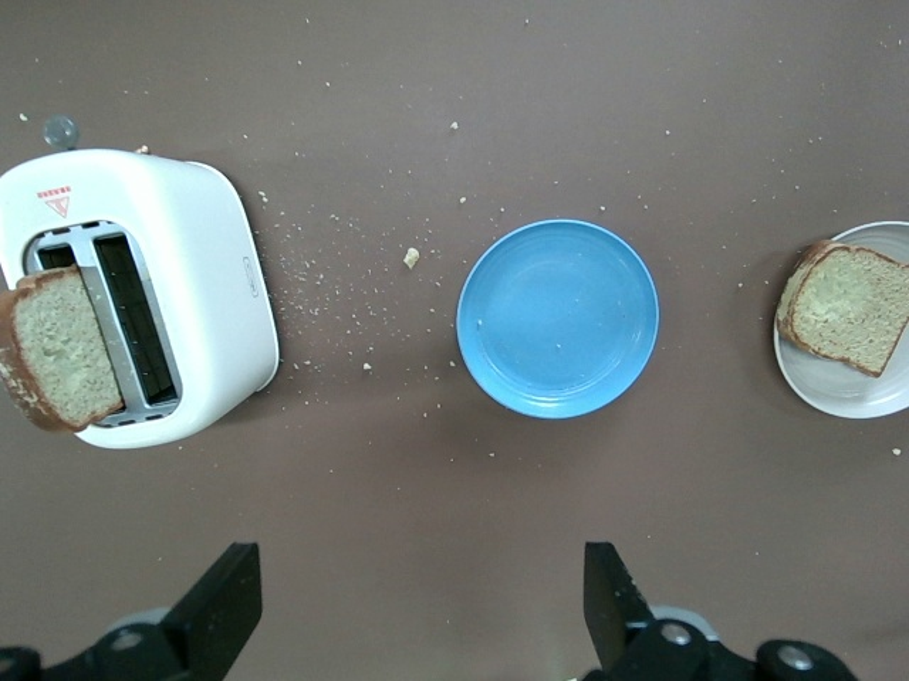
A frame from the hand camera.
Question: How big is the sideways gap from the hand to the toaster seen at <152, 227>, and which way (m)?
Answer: Should be 0.208 m to the left.

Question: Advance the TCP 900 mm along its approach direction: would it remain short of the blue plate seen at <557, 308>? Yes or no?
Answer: no

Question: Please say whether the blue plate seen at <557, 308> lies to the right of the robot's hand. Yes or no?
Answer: yes

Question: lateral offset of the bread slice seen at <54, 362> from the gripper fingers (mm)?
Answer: About 257 mm to the left.

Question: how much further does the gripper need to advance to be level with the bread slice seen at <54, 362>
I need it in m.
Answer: Estimated 0.199 m.

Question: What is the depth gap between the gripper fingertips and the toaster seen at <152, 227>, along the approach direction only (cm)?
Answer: Approximately 23.5 cm.

